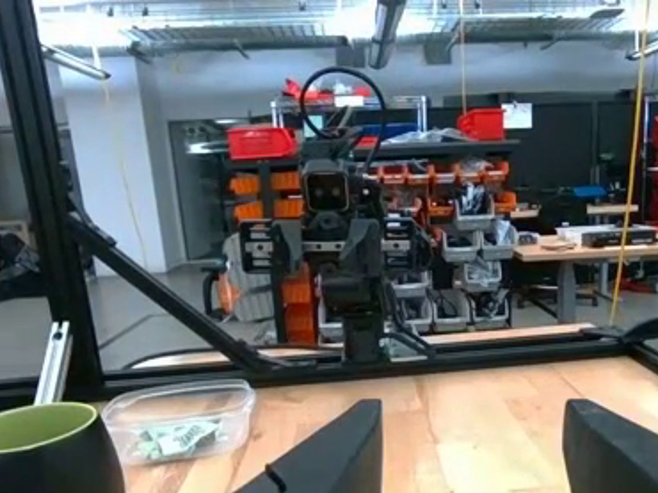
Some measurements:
To land the fingertips on the dark green mug, translate the gripper 25.2 cm to the left, 16.3 cm down and 20.7 cm forward.
